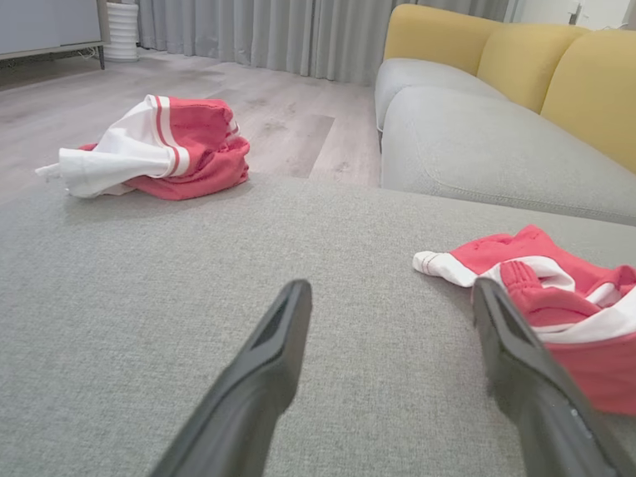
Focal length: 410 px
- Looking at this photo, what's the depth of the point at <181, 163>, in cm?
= 39.8
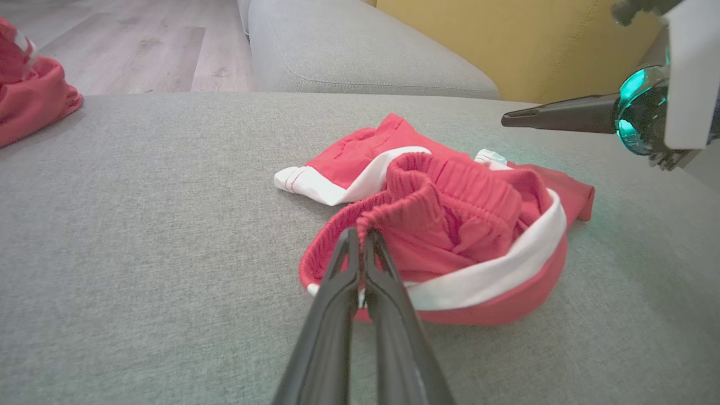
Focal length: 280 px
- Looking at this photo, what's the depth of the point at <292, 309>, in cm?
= 14.6
